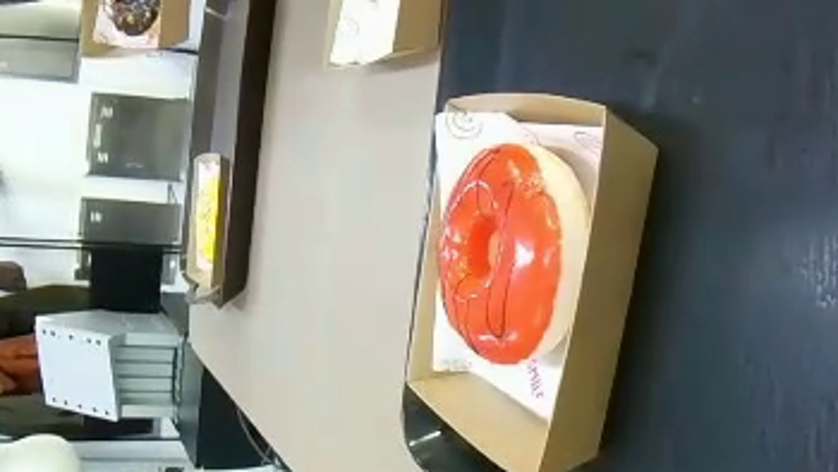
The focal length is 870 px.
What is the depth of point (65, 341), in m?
2.10
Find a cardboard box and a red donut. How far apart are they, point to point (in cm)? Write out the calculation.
Cardboard box: pixel (527, 446), depth ≈ 34.4 cm
Red donut: pixel (515, 209), depth ≈ 34.2 cm
Gap in the image plane ≈ 9.5 cm
Depth gap = 34.4 - 34.2 = 0.2 cm
Distance = √(gap in the image plane² + depth gap²) = √(9.5² + 0.2²) = 9.5 cm
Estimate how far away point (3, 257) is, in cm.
396.2
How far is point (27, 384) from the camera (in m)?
3.71
